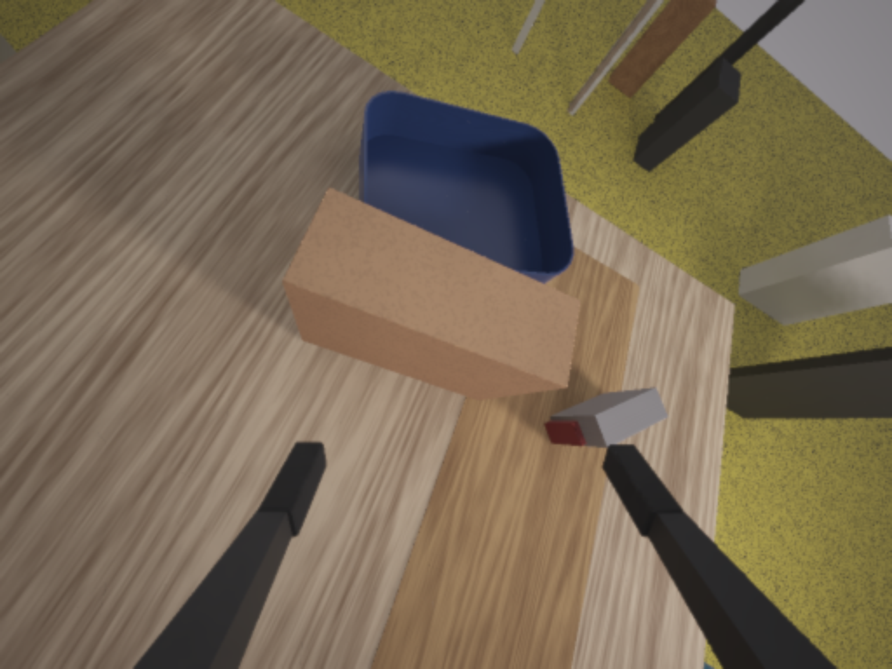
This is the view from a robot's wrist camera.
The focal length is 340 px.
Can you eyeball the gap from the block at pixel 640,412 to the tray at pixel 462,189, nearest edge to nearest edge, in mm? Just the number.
171
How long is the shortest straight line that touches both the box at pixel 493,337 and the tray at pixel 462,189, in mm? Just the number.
23
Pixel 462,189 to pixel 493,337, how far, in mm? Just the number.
321
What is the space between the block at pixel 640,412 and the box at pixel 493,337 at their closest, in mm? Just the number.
105
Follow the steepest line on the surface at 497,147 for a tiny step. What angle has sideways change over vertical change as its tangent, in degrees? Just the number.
1
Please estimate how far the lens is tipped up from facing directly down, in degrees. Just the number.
23
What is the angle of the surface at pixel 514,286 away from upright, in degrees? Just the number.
90
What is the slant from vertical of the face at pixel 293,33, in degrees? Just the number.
90
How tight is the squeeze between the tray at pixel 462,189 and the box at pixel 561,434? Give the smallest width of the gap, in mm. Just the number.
179
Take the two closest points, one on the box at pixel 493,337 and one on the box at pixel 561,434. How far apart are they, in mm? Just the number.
97
